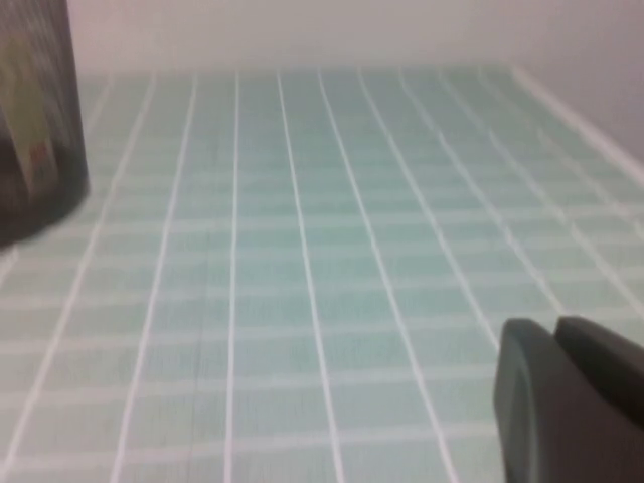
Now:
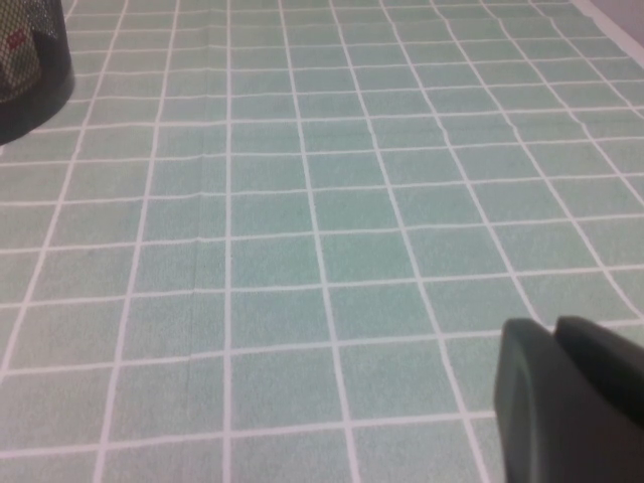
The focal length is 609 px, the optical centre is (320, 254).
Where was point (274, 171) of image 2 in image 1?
[277, 267]
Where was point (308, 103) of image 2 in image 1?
[310, 204]
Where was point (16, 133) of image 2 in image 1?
[31, 235]
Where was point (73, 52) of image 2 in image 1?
[90, 163]
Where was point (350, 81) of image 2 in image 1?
[350, 184]
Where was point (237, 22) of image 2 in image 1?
[244, 134]
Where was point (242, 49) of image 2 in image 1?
[248, 157]
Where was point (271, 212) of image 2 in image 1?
[274, 306]
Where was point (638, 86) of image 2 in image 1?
[624, 187]
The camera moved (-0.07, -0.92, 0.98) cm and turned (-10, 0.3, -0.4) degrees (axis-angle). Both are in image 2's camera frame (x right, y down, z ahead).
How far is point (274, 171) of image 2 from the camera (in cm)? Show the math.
In image 1: (277, 267)
Lens distortion: small
With the camera's turn undone = (277, 267) rotated by (10, -0.3, 0.4) degrees = (274, 160)
Parallax in y = 160 - 171 = -11 px
Pixels from centre = 160 - 254 = -94 px
Depth = (focal length * move down - pixels from centre * move ahead) / parallax = (609 * (-0.92) - (-94) * 0.98) / (-11) = (-560.28 - (-92.12)) / (-11) = -468.16 / (-11) = 42.6 cm
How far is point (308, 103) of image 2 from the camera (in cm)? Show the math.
In image 1: (310, 204)
Lens distortion: small
With the camera's turn undone = (310, 204) rotated by (10, -0.3, 0.4) degrees = (307, 94)
Parallax in y = 94 - 103 = -9 px, too small to triangulate
Depth by eye ≈ 49.0 cm
